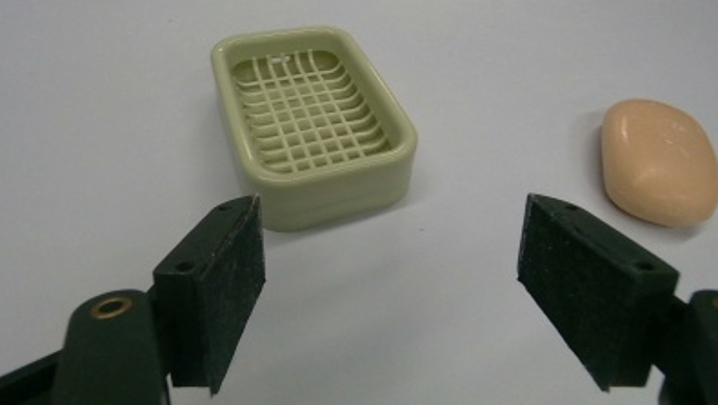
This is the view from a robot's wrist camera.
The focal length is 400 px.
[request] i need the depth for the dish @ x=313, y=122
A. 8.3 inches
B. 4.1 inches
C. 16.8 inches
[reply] A
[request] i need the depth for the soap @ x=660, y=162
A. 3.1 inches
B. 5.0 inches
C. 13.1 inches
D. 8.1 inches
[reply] D
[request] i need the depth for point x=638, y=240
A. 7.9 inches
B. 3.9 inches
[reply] A
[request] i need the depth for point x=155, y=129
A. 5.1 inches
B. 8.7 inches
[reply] B
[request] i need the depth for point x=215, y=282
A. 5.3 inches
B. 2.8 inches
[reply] B
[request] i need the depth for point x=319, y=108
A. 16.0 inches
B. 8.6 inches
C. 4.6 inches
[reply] B
